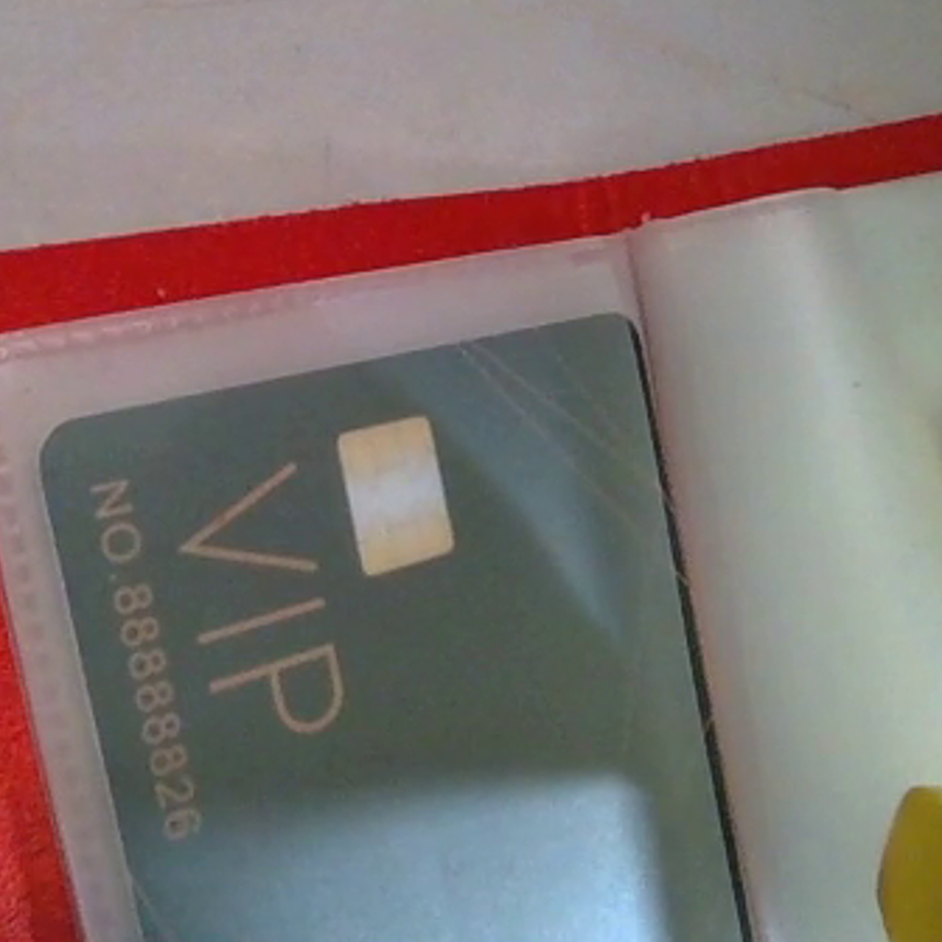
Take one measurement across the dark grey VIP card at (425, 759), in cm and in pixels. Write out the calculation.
Physical span ≈ 5.4 cm
Endpoints: (118, 815), (700, 709)
Span in the image = √((700 − 118)² + (815 − 709)²) = 592 px
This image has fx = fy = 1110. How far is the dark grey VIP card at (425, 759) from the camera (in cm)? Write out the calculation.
Distance = focal length × physical span / span in the image = 1110 × 5.4 / 592 = 10.1 cm
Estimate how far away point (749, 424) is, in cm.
10.8
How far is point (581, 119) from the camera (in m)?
0.11
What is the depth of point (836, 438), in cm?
11.0
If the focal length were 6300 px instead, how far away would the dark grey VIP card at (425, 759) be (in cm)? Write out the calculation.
Distance = focal length × physical span / span in the image = 6300 × 5.4 / 592 = 57.5 cm
